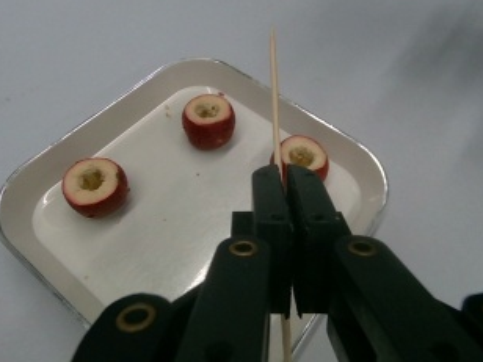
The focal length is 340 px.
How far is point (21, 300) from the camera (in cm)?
14.9
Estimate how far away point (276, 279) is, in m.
0.078
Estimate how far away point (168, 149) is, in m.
0.194
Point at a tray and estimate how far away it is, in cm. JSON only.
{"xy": [135, 251], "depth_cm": 16.1}
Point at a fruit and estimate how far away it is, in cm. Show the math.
Pixel: (94, 185)
Endpoints: (82, 160), (109, 214)
Size in the image = √((109 - 82)² + (214 - 160)²) = 60 px
Actual size ≈ 3.0 cm
Distance = focal length · actual size / size in the image = 340 · 3.0 / 60 = 17.0 cm
